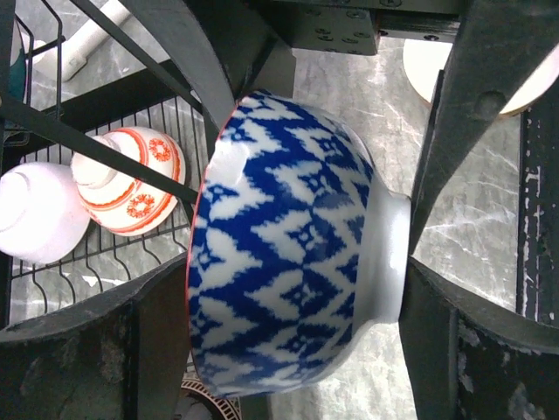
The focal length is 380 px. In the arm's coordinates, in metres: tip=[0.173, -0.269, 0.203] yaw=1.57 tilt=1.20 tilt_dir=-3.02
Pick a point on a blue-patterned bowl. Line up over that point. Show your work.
Blue-patterned bowl: pixel (296, 262)
Where the gripper would land: (297, 256)
Offset right in the picture ≈ 0.017 m
Offset up in the picture ≈ -0.011 m
Picture right, in the arm's axes = (cos(yaw), sin(yaw)) = (cos(1.57), sin(1.57)) = (0.001, 1.000)
Picture up, in the arm's axes = (-sin(yaw), cos(yaw)) = (-1.000, 0.001)
Move = offset right * picture right + offset up * picture up = 0.017 * (0.001, 1.000) + (-0.011) * (-1.000, 0.001) = (0.011, 0.017) m
Goal = tip + move = (0.173, -0.269) + (0.011, 0.017) = (0.184, -0.252) m
Distance to move = sqrt(0.011^2 + 0.017^2) = 0.02025 m
Lined up already (within 0.02 m)? 0.02025 >= 0.02, so no
